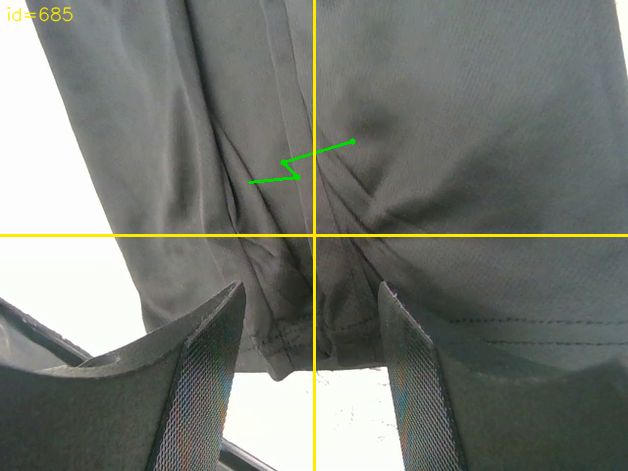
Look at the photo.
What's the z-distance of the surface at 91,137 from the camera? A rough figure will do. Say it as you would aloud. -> twenty centimetres
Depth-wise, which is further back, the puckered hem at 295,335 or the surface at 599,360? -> the puckered hem at 295,335
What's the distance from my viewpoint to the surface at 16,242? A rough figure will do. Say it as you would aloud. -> twenty-seven centimetres
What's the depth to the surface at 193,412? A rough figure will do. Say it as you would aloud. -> nine centimetres
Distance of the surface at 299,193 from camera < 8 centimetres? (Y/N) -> N
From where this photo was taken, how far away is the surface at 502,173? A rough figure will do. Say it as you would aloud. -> thirteen centimetres
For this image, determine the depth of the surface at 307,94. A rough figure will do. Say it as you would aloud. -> fifteen centimetres
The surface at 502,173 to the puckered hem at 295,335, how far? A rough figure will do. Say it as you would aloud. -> eleven centimetres
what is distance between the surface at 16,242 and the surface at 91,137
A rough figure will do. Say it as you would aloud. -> thirteen centimetres
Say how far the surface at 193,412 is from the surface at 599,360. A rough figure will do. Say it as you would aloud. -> thirteen centimetres
